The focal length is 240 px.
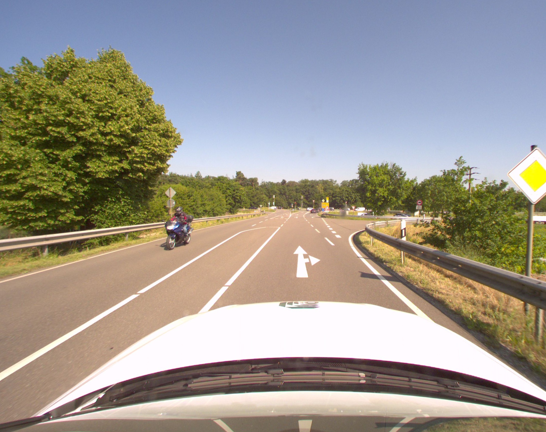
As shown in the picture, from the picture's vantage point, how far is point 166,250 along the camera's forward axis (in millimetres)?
9763

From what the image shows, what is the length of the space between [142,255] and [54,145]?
7907mm

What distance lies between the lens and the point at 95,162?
12835mm

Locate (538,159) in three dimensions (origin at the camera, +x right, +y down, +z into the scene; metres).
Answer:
(3.93, -0.82, 3.19)

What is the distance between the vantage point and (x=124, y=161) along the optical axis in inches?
549

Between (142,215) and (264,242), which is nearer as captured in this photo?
(264,242)

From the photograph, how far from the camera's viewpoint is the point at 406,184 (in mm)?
37746

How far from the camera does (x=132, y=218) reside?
15.2 meters

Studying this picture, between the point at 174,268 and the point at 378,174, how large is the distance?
39.1 meters

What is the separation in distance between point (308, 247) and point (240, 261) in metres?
3.49

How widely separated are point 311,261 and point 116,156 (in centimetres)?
1199

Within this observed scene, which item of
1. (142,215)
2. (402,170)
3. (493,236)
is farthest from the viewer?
(402,170)

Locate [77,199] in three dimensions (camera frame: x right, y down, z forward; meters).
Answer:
(-9.76, -0.85, 13.27)

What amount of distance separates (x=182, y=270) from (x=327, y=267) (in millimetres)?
3736

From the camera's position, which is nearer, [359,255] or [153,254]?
[359,255]

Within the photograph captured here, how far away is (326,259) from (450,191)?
7451 mm

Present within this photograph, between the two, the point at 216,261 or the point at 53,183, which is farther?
the point at 53,183

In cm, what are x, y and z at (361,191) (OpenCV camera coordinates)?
(1636, -442, 4279)

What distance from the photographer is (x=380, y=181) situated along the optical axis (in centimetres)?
3728

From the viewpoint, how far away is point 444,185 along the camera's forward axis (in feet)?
34.7

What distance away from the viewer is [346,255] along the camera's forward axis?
8.05m

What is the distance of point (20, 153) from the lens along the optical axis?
10.8 metres

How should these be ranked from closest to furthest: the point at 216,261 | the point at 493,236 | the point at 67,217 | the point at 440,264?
the point at 440,264, the point at 216,261, the point at 493,236, the point at 67,217
